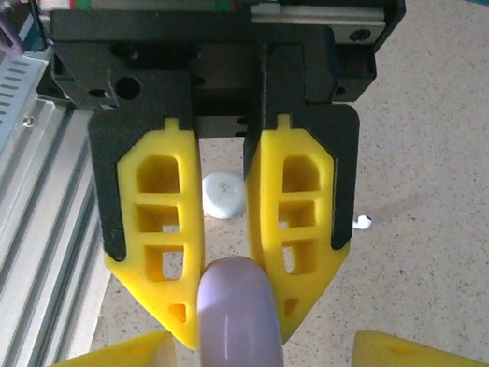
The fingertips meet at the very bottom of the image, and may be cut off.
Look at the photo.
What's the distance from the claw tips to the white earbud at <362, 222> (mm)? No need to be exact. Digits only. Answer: 306
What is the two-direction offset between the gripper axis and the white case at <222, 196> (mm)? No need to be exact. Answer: 38 left, 70 down
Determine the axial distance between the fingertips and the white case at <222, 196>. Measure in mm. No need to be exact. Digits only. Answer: 258
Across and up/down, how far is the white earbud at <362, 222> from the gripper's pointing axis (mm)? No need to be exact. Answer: 105 right, 103 down
